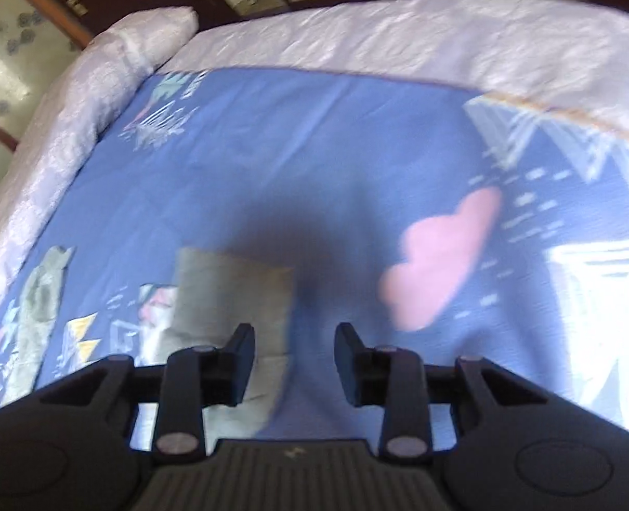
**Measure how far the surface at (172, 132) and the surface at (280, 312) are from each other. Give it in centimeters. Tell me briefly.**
Between the surface at (172, 132) and the surface at (280, 312), the distance is 41.3 cm.

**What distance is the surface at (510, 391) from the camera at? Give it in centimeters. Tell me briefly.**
The camera is separated from the surface at (510, 391) by 7.6 cm.

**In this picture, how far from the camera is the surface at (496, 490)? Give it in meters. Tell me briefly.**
The surface at (496, 490) has a depth from the camera of 0.045 m.

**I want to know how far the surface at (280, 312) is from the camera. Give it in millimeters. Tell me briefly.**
The camera is separated from the surface at (280, 312) by 255 mm.

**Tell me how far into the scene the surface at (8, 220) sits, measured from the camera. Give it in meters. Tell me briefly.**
The distance from the camera to the surface at (8, 220) is 0.726 m.

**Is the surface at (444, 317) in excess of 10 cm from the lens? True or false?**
true

